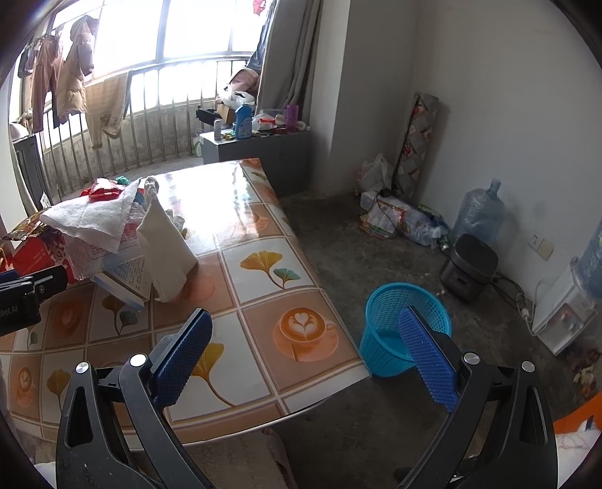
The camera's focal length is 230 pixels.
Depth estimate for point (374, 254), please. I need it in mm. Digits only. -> 1051
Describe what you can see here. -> A table with a patterned cover of leaves and coffee cups stands in a cluttered room, with cloths and other items piled on its left side. Clothes hang by a bright window with railings in the background. On the bare floor to the right are a basket, a large clear water bottle, a dark bin-like container and some bags against the wall.
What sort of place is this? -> A cluttered room in a home.
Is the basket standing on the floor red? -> No, it's blue.
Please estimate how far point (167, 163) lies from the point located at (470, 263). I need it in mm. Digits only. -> 2447
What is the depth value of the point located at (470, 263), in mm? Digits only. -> 767
